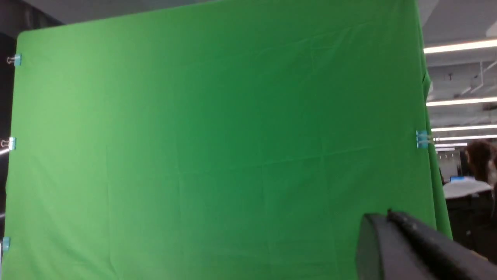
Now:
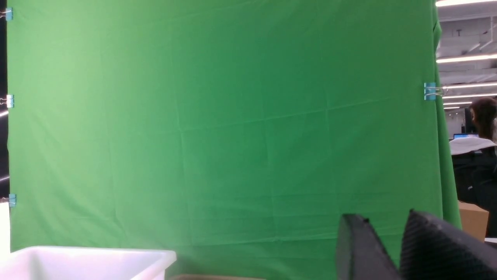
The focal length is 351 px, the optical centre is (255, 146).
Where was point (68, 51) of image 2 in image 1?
[72, 96]
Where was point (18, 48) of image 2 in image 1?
[22, 92]
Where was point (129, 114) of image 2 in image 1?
[128, 158]
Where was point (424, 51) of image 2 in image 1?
[414, 100]
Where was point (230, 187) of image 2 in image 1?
[227, 232]
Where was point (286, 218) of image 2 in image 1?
[283, 265]
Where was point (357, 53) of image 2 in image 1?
[351, 102]
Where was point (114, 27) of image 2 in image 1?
[118, 74]
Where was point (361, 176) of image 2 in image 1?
[358, 222]
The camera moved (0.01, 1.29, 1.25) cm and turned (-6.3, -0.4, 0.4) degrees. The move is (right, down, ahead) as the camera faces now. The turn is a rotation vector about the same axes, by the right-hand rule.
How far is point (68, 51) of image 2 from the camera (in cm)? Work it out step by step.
In image 1: (72, 96)
Lens distortion: small
Corrected for the turn = (72, 96) rotated by (6.3, 0.4, -0.4) degrees = (71, 57)
Disparity in y = 57 − 51 = 6 px, too small to triangulate
Depth by eye ≈ 84.6 cm
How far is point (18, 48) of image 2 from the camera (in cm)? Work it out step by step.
In image 1: (22, 92)
Lens distortion: small
Corrected for the turn = (22, 92) rotated by (6.3, 0.4, -0.4) degrees = (20, 54)
Disparity in y = 54 − 48 = 6 px, too small to triangulate
Depth by eye ≈ 88.1 cm
